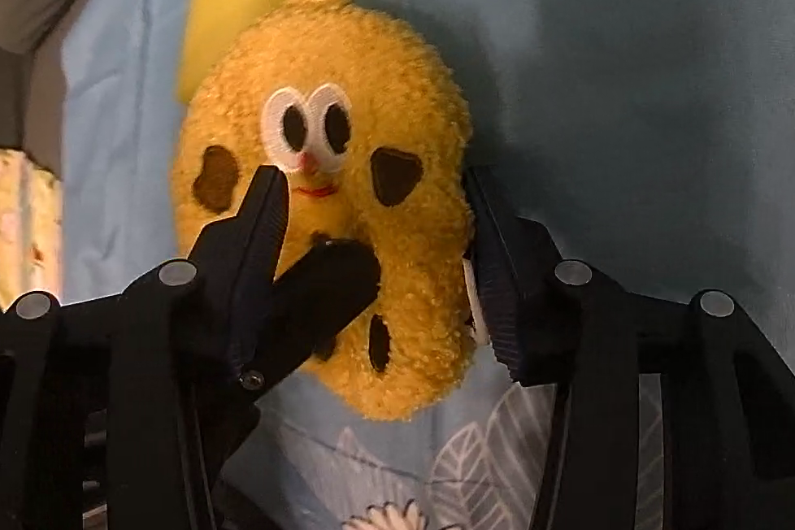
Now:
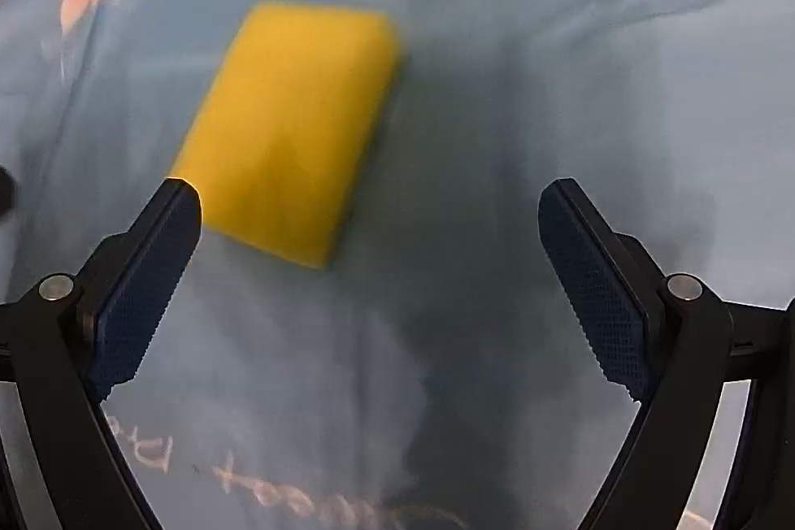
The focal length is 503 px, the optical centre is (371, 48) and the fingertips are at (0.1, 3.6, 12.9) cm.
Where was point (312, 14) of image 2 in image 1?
out of view
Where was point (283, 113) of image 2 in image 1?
[227, 2]
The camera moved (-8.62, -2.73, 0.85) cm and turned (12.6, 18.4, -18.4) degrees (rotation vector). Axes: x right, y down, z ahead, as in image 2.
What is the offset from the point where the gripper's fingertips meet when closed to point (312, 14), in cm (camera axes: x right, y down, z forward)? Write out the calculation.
In image 1: out of view, so can't triangulate
Depth by eye ≈ 18.6 cm
Right of the camera = (x − centre x) × depth ÷ focal length = (312 − 371) × 18.6 ÷ 503 = -2.2 cm
Down from the camera = (y − centre y) × depth ÷ focal length = (14 − 48) × 18.6 ÷ 503 = -1.3 cm
Offset = (right, down, depth) − fingertips = (-2.2, -1.3, 18.6) − (0.1, 3.6, 12.9) = (-2.3, -4.9, 5.7) cm
Would the fingertips close on that exact spot? no
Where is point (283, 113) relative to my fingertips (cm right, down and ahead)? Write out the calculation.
In image 1: (227, 2)
Lens distortion: small
Corrected for the turn = (227, 2) rotated by (-12.6, -18.4, 18.4) degrees = (39, 35)
Parallax in x = 39 − 283 = -244 px
Pixels from centre = 39 − 371 = -332 px
Depth = (focal length × move right − pixels from centre × move ahead) ÷ parallax = (503 × (-8.62) − (-332) × 0.85) ÷ (-244) = (-4335.86 − (-282.2)) ÷ (-244) = -4053.66 ÷ (-244) = 16.6 cm
Right of the camera = (x − centre x) × depth ÷ focal length = (283 − 371) × 16.6 ÷ 503 = -2.9 cm
Down from the camera = (y − centre y) × depth ÷ focal length = (113 − 48) × 16.6 ÷ 503 = 2.1 cm
Offset = (right, down, depth) − fingertips = (-2.9, 2.1, 16.6) − (0.1, 3.6, 12.9) = (-3.0, -1.5, 3.7) cm
Would the fingertips close on that exact spot? no
